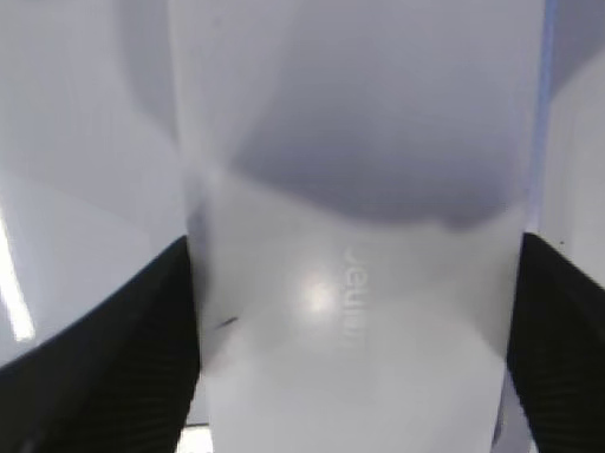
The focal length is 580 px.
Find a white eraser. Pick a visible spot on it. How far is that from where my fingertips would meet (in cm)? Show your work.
Where the fingertips would meet: at (353, 269), depth ≈ 12.1 cm
White eraser: at (355, 123), depth ≈ 9.6 cm
Ahead = object depth − fingertip depth = 9.6 − 12.1 = -2.5 cm
Right of the fingertips ≈ 0.0 cm
Down from the fingertips ≈ -3.0 cm
Total distance = √(ahead² + right² + down²) = √((-2.5)² + 0.0² + (-3.0)²) = 3.9 cm
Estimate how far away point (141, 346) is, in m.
0.08
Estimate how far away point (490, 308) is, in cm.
11.0
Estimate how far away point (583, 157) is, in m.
0.15
